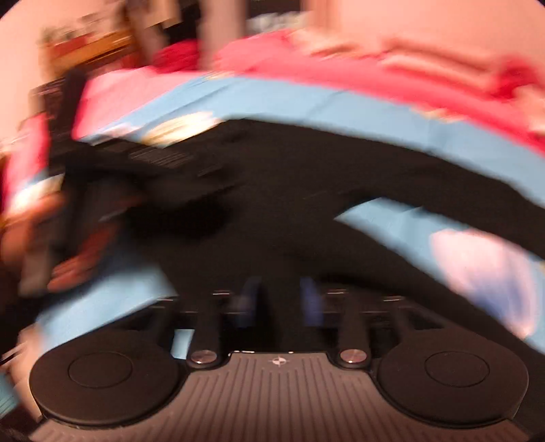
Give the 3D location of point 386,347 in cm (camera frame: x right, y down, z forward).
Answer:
(3.1, 3.6, 6.1)

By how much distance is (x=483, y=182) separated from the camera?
0.23m

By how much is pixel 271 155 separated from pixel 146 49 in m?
2.25

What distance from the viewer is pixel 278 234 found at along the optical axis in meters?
0.18

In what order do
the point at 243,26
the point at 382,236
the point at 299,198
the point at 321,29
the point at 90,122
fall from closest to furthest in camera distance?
the point at 382,236, the point at 299,198, the point at 90,122, the point at 321,29, the point at 243,26

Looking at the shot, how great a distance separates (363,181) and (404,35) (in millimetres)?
958

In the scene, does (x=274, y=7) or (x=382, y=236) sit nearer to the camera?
(x=382, y=236)

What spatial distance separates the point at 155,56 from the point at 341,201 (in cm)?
239.0

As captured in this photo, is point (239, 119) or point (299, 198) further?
point (239, 119)

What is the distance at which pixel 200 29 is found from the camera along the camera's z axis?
173.4 centimetres

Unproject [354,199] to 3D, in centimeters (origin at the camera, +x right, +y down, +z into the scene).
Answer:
(7.4, -2.0, 23.7)

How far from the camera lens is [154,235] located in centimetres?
20.2

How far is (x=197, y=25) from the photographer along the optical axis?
5.518ft

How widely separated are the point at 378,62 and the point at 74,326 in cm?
133.9

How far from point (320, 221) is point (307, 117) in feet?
0.98

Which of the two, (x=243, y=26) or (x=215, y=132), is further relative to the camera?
(x=243, y=26)

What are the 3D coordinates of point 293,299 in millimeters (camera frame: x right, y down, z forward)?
(9, 45, 141)

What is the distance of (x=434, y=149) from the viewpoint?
12.16 inches

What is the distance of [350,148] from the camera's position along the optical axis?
30.7 centimetres

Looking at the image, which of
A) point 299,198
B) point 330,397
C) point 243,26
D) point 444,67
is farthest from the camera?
point 243,26

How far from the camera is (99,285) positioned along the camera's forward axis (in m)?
0.17

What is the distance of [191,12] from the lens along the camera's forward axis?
60.50 inches

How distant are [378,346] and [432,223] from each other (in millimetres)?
184
